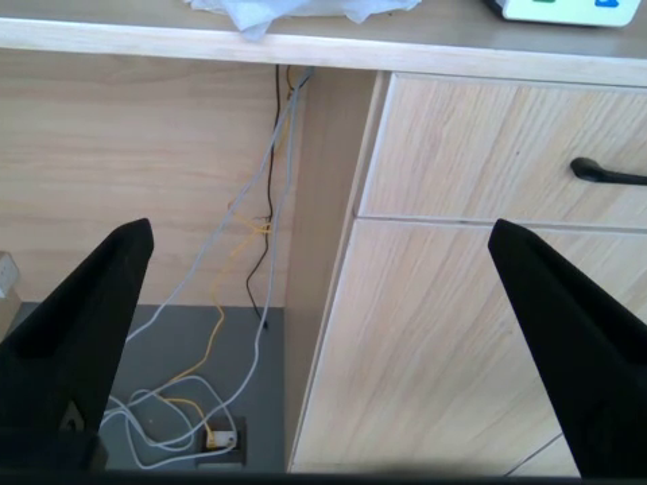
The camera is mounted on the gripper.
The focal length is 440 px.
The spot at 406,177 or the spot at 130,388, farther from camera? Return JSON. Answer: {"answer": "spot at 130,388"}
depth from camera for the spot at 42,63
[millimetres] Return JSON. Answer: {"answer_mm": 710}
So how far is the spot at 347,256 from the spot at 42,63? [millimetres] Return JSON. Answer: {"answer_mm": 655}
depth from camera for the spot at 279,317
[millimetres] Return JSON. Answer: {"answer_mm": 1159}
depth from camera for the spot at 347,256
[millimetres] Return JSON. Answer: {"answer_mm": 374}
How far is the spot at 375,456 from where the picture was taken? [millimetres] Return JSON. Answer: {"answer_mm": 725}
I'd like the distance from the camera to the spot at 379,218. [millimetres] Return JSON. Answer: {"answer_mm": 346}
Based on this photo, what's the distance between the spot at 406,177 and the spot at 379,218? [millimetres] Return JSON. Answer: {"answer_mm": 42}
